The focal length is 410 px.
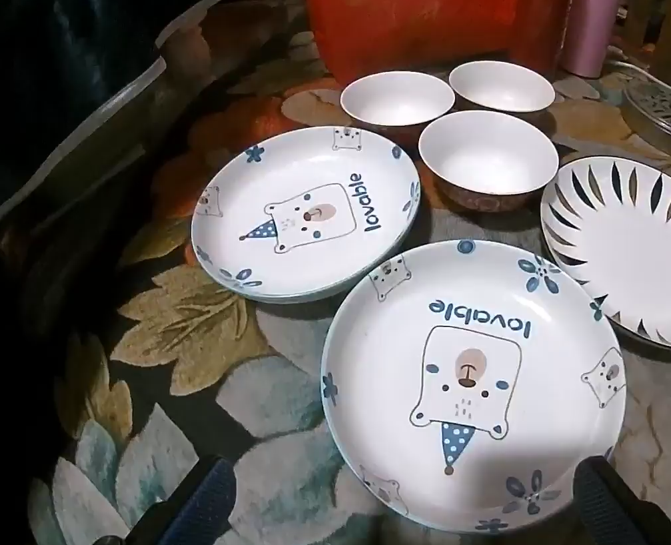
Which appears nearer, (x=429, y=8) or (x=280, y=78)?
(x=429, y=8)

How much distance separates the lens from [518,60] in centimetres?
44.1

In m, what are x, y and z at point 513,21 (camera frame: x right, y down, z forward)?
(0.201, -0.329, 0.413)

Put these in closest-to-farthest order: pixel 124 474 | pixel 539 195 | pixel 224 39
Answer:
1. pixel 124 474
2. pixel 539 195
3. pixel 224 39

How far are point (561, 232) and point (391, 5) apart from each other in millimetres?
311

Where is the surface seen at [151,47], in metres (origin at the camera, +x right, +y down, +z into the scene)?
(-0.167, -0.201, 0.295)

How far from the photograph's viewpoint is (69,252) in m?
0.403

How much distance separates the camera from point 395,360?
256 mm

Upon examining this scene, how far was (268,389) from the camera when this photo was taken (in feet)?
0.890

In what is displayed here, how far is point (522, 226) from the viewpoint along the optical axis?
0.315 m

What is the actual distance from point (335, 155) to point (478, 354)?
0.743 ft

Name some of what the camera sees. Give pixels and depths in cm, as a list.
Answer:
- round white bear plate (472, 381): 23.9 cm

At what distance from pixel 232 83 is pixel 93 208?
0.855 feet

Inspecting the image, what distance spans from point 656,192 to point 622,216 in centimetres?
5.4

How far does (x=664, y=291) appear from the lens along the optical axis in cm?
25.5

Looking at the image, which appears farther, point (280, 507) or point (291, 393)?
point (291, 393)

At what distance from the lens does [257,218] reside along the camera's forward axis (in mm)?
354

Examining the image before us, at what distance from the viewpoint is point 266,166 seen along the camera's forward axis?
1.234 feet
